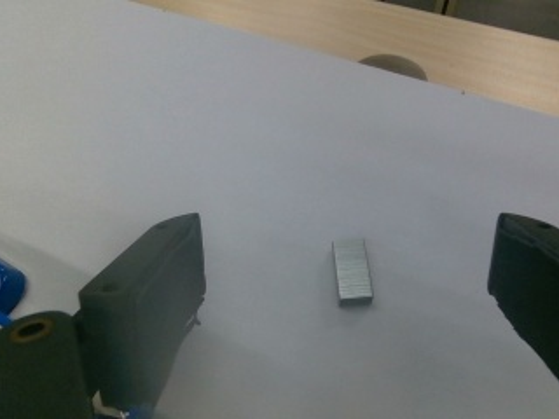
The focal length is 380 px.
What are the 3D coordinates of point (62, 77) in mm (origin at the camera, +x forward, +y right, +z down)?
(230, -125, -76)

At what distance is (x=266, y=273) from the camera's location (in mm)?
151

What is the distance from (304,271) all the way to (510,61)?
7.98 inches

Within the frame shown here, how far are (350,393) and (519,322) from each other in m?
0.063

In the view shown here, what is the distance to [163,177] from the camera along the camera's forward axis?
0.182 metres

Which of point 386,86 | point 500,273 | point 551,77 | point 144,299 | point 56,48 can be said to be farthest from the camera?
point 56,48

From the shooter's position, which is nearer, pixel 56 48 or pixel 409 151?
pixel 409 151

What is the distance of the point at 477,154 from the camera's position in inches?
6.73

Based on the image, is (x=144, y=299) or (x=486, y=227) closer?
(x=144, y=299)

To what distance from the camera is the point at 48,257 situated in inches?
6.56

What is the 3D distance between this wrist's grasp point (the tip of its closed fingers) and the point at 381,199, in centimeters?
5.9

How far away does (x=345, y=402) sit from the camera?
4.86 inches

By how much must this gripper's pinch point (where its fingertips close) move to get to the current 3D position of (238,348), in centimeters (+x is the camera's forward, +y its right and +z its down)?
(2.6, -3.3, 4.3)

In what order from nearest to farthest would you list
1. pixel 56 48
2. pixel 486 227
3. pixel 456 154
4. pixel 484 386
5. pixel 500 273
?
pixel 500 273 < pixel 484 386 < pixel 486 227 < pixel 456 154 < pixel 56 48

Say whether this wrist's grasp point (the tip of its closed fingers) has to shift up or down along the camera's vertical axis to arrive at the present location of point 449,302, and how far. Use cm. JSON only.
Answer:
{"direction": "down", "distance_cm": 2.8}

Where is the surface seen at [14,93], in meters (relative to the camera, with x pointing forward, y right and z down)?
(0.226, -0.148, -0.065)

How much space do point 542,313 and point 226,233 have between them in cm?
11.8

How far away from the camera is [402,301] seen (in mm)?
139

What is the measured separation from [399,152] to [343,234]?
5.2cm

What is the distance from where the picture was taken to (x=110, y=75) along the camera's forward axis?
226mm

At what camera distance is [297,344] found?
0.135 metres

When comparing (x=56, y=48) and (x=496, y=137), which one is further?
(x=56, y=48)

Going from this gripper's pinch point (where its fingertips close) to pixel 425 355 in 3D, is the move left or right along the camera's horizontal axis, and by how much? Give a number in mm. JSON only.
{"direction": "right", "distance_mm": 32}

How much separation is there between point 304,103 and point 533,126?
0.379 ft

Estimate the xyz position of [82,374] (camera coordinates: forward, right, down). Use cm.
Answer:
(5.4, -2.7, 2.2)

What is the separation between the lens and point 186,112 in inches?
8.05

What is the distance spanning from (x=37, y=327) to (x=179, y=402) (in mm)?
79
